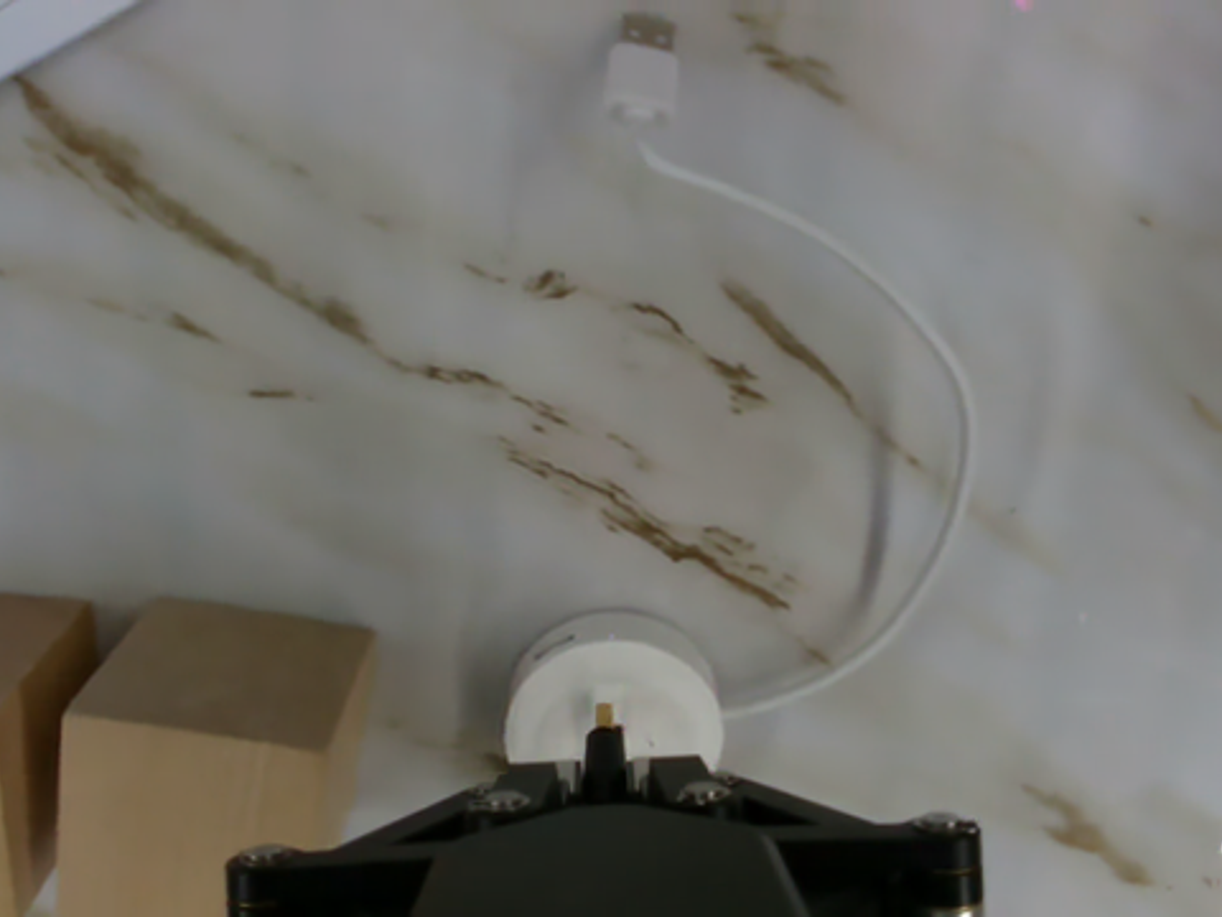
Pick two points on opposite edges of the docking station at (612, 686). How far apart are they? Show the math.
Actual size ≈ 5.5 cm
Edge pixels: (511, 684), (715, 690)
Size in pixels = √((715 − 511)² + (690 − 684)²) = 204 px
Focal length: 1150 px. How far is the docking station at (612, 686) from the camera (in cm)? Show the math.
Depth = focal length × actual size / size in pixels = 1150 × 5.5 / 204 = 31.0 cm
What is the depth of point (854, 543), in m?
0.312
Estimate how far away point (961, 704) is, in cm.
33.0
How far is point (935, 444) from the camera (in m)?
0.302
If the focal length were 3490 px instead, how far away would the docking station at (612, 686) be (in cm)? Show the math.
Depth = focal length × actual size / size in pixels = 3490 × 5.5 / 204 = 94.1 cm
